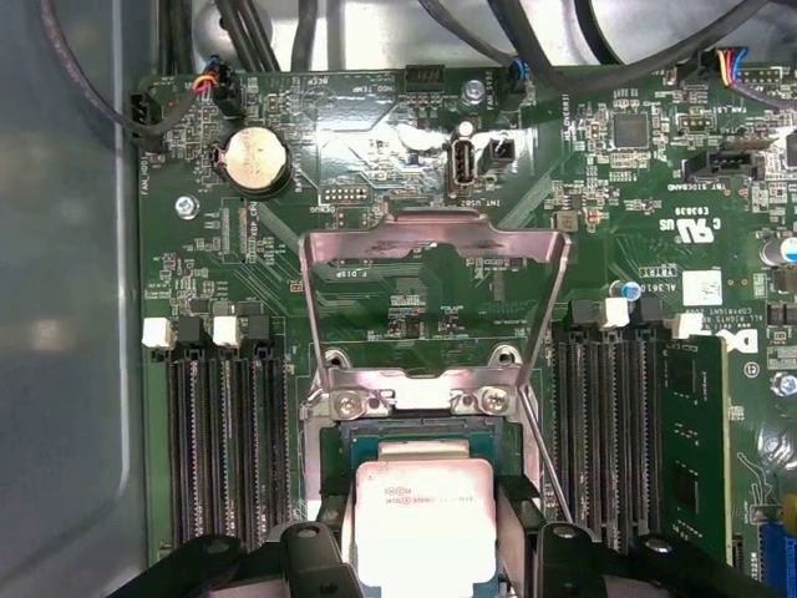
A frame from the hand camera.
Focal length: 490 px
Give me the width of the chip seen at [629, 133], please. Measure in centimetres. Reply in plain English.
The span of the chip seen at [629, 133] from edge to edge is 1.2 centimeters.

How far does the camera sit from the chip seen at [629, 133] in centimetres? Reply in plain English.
From where the picture was taken, the chip seen at [629, 133] is about 16.3 centimeters away.

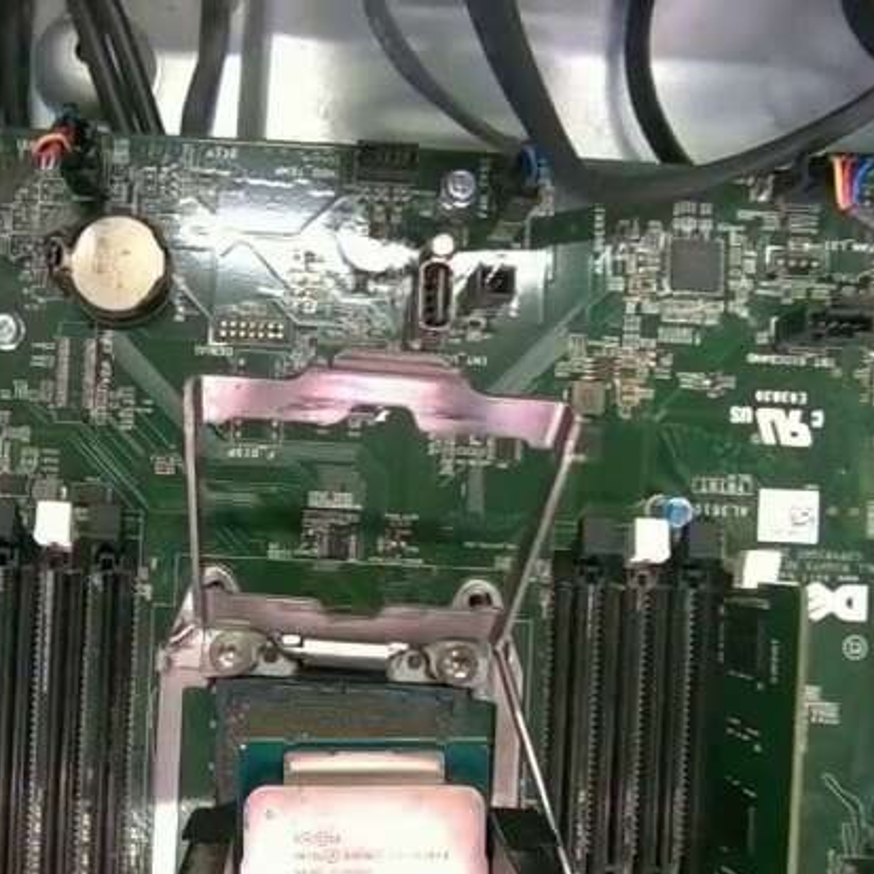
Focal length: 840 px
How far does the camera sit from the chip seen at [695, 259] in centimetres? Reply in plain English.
From where the picture was taken, the chip seen at [695, 259] is about 18.0 centimeters away.

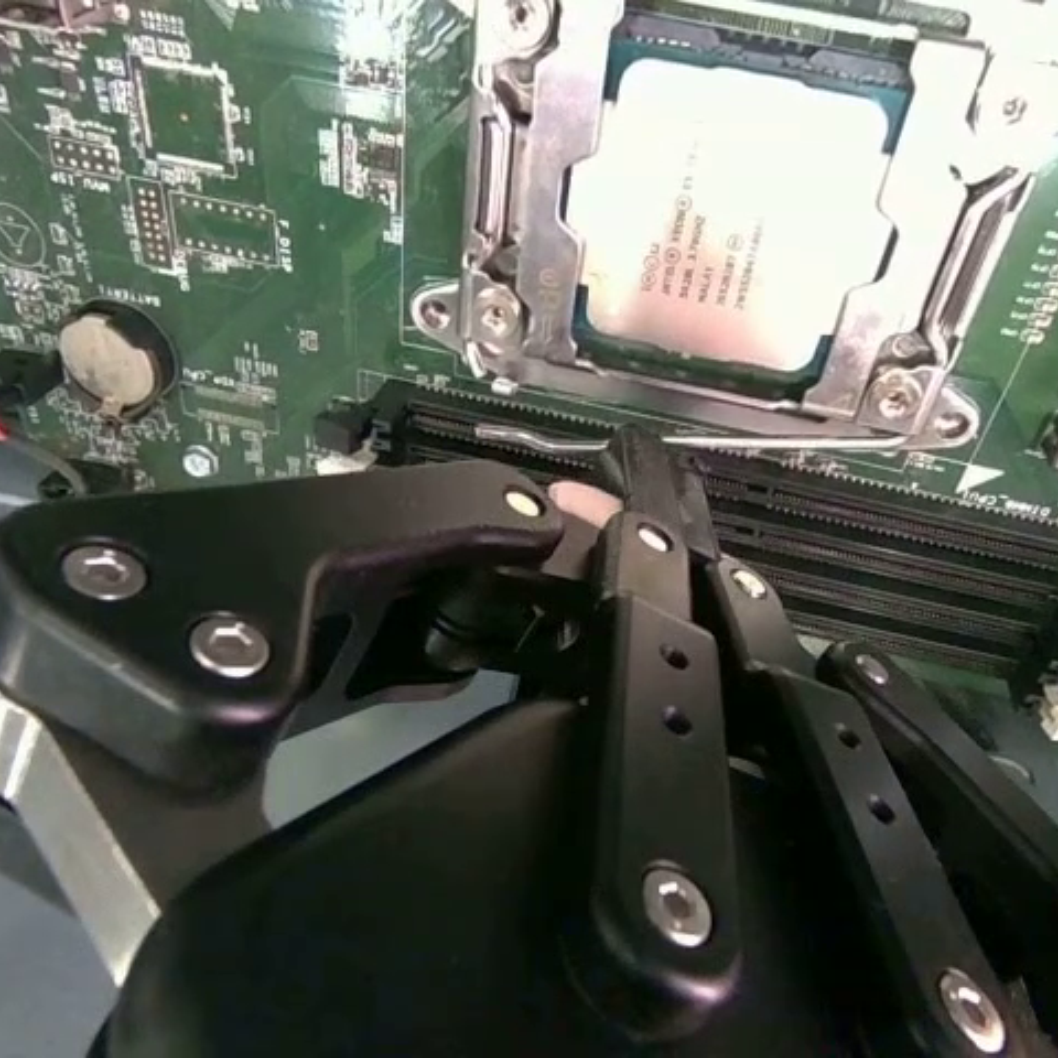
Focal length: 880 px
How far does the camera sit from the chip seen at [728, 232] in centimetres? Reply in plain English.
From where the picture was taken, the chip seen at [728, 232] is about 13.5 centimeters away.

